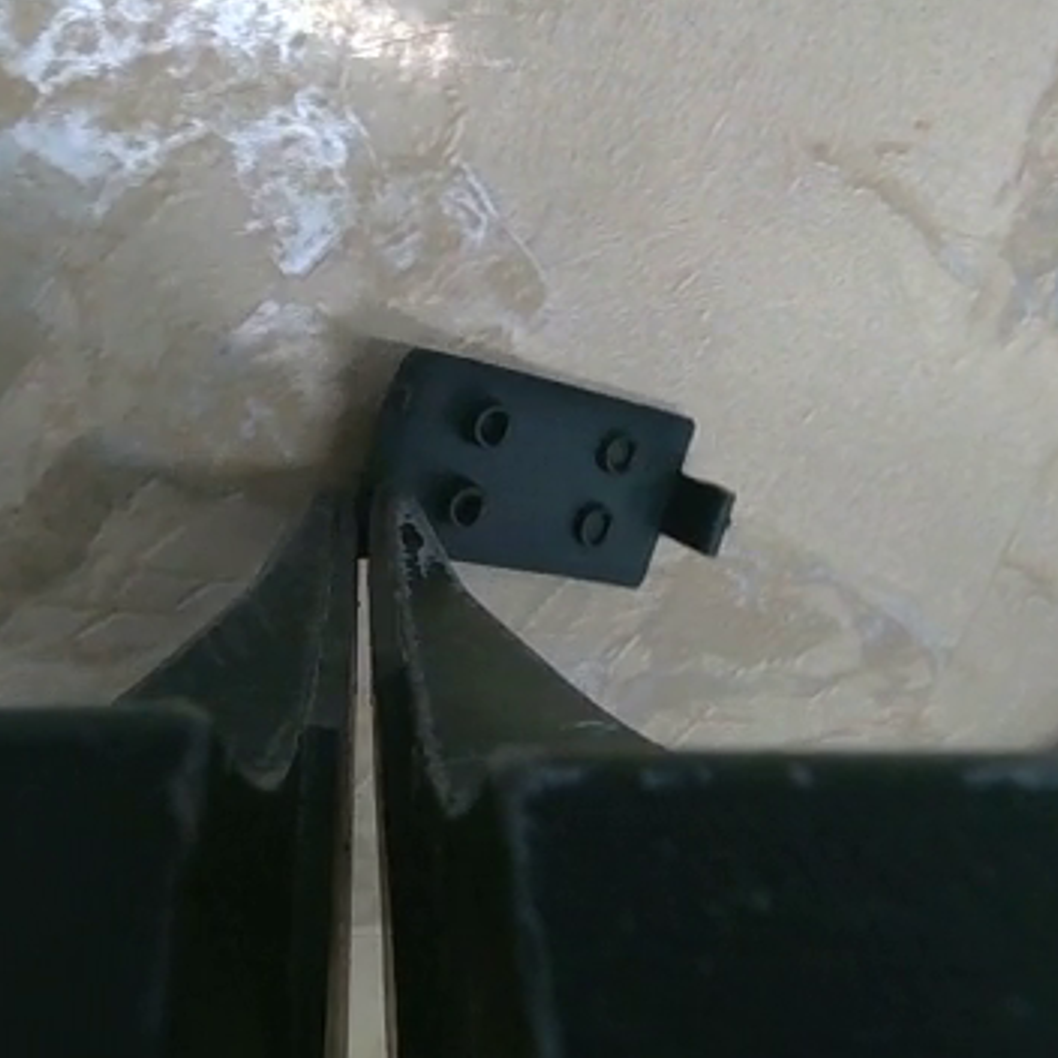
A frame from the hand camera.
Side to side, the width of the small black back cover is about 1 inch.
